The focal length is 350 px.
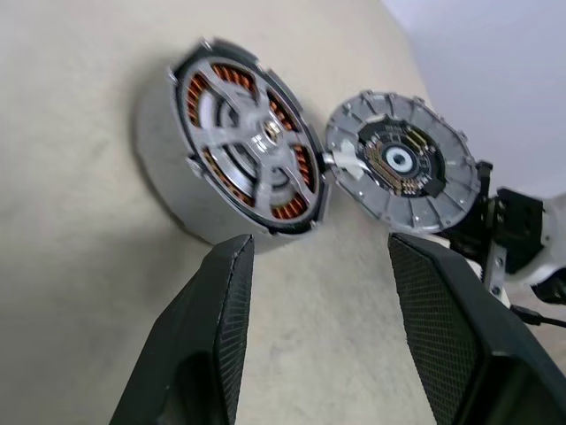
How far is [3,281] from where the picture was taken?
3.27 inches

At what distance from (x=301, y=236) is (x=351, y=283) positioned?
0.07 m

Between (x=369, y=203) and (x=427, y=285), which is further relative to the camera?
(x=369, y=203)

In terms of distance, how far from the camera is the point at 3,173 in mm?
92

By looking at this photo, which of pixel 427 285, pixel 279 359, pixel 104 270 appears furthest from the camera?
pixel 279 359

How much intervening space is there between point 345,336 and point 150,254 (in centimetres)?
11.5

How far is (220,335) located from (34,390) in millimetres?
53

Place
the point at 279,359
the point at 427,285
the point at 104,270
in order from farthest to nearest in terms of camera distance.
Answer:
the point at 279,359, the point at 104,270, the point at 427,285

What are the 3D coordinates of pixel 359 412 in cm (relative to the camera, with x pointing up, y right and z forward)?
(-9.5, 3.7, 16.6)

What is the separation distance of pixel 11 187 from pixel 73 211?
1.6 centimetres

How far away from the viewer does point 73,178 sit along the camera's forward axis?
0.11 meters

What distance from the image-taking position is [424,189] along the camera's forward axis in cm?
19.1

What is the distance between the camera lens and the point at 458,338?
0.210 ft

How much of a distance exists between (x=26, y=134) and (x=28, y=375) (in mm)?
66

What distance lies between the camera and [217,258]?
8.3 cm

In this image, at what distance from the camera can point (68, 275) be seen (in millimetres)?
94

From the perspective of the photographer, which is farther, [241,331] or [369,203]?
[369,203]

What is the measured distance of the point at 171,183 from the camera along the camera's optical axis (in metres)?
0.12

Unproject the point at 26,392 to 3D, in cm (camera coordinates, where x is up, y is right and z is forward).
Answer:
(-4.0, -5.8, 7.8)

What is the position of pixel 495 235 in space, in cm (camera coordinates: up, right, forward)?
(-1.3, 13.0, 21.2)

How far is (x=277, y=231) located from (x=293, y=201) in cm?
2.1

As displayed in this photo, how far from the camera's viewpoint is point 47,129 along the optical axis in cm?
10.5

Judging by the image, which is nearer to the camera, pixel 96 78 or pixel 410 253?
pixel 410 253
